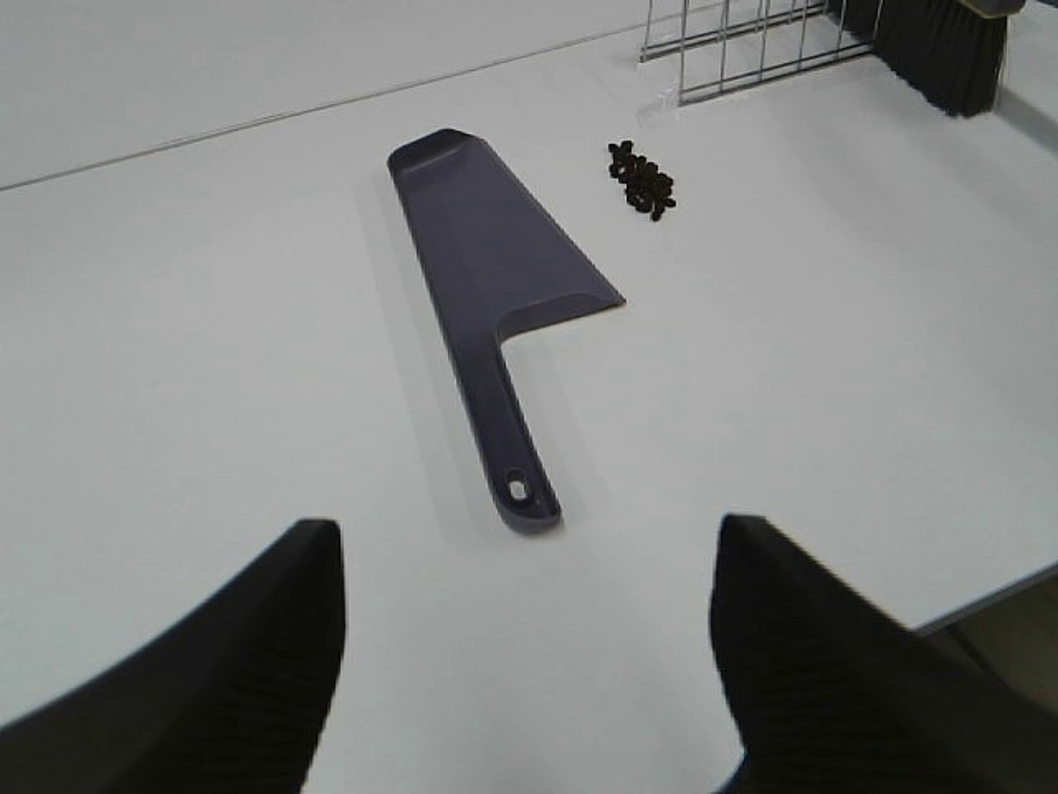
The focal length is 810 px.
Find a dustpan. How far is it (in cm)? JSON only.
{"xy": [490, 273], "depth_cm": 53.8}
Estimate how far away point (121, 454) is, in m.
0.465
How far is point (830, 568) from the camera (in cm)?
39.2
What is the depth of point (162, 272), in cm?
56.8
